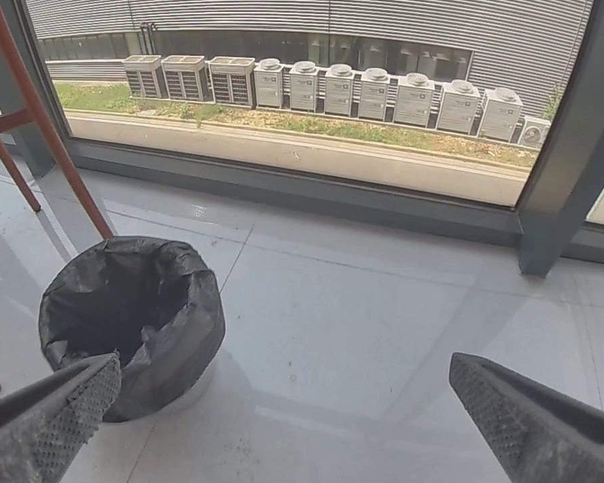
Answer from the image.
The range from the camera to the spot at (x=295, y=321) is 0.683 m.
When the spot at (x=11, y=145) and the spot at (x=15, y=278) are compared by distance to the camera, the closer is the spot at (x=15, y=278).
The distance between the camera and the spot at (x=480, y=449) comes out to 0.512 m.
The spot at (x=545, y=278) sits 0.730 m from the camera.
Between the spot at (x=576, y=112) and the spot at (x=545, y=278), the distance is 0.382 m.
